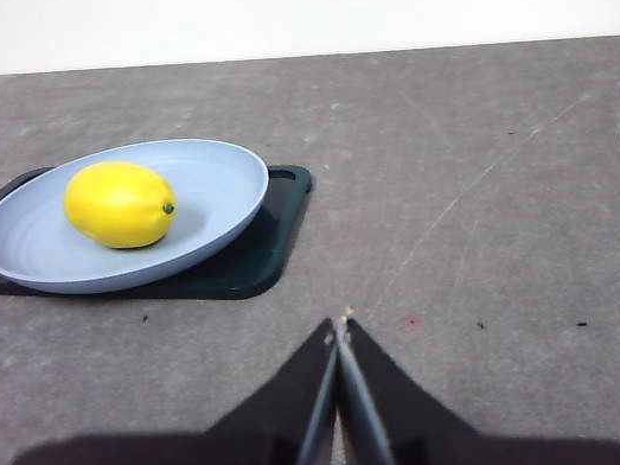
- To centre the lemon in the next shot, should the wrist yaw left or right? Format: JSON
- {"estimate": "left"}
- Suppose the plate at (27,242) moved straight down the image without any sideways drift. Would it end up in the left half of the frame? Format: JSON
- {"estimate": "yes"}
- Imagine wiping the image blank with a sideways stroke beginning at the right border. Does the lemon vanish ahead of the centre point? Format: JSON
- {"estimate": "no"}
